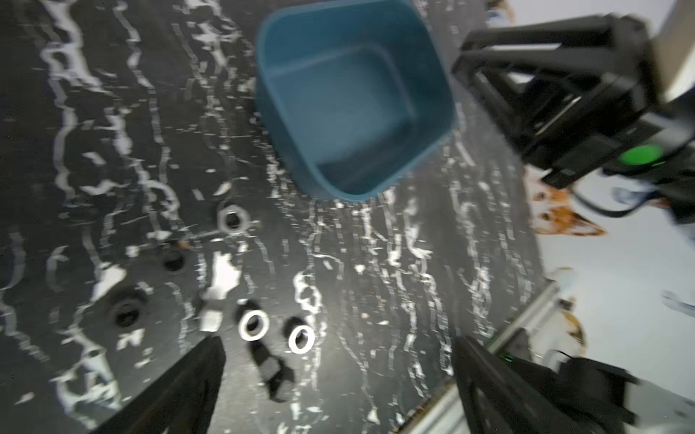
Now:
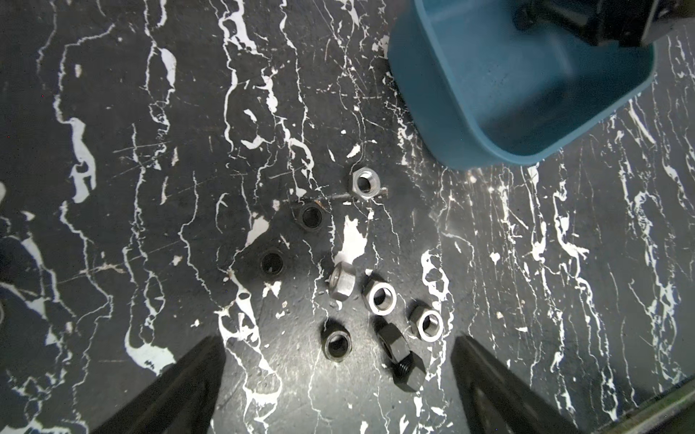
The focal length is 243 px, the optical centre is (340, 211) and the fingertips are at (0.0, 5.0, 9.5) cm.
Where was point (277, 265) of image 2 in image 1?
[134, 314]
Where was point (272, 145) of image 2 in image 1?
[125, 189]
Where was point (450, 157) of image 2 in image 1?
[311, 192]
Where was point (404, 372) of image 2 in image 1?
[277, 386]
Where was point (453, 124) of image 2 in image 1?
[303, 168]
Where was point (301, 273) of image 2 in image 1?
[167, 316]
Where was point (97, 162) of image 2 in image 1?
out of view
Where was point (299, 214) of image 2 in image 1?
[160, 257]
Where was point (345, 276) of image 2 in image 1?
[209, 314]
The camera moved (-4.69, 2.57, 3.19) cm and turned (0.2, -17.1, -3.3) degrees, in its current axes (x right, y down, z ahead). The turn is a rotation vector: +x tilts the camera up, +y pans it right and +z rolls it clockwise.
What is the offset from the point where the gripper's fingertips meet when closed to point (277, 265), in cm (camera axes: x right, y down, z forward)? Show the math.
Match in image 1: (134, 314)
Lens distortion: small
With the camera's turn undone = (134, 314) rotated by (-0.2, 17.1, 3.3) degrees = (231, 289)
Disparity in x = 231 − 277 = -46 px
Pixels from centre = 231 − 340 = -109 px
Depth = (focal length × move right − pixels from centre × move ahead) / disparity = (243 × (-4.69) − (-109) × 3.19) / (-46) = (-1139.67 − (-347.71)) / (-46) = -791.96 / (-46) = 17.2 cm
Right of the camera ≈ -4.4 cm
Down from the camera ≈ 3.5 cm
From the fingertips = (right, down, depth) − fingertips = (-4.4, 3.5, 17.2) − (0.0, 5.0, 9.5) = (-4.4, -1.5, 7.7) cm
Between the fingers? no
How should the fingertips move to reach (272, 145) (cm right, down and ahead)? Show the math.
Match in image 1: (125, 189)
Lens distortion: small
With the camera's turn undone = (125, 189) rotated by (-0.2, 17.1, 3.3) degrees = (231, 185)
Disparity in x = 231 − 272 = -41 px
Pixels from centre = 231 − 340 = -109 px
Depth = (focal length × move right − pixels from centre × move ahead) / disparity = (243 × (-4.69) − (-109) × 3.19) / (-41) = (-1139.67 − (-347.71)) / (-41) = -791.96 / (-41) = 19.3 cm
Right of the camera ≈ -5.4 cm
Down from the camera ≈ -4.9 cm
From the fingertips = (right, down, depth) − fingertips = (-5.4, -4.9, 19.3) − (0.0, 5.0, 9.5) = (-5.4, -9.9, 9.8) cm
Between the fingers? no
